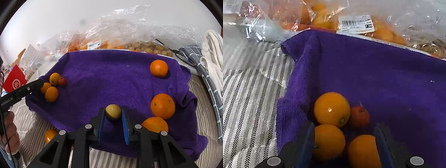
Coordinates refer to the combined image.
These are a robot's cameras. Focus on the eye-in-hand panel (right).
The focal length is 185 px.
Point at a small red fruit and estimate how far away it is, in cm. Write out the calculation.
Position in the image: (360, 116)
Endpoints: (357, 128), (361, 106)
Size in the image = sqrt((361 - 357)^2 + (128 - 106)^2) = 22 px
Real size ≈ 2.2 cm
Distance from the camera = focal length * real size / size in the image = 185 * 2.2 / 22 = 18.5 cm
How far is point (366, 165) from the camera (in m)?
0.13
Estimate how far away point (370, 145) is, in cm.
14.0
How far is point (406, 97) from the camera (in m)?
0.24
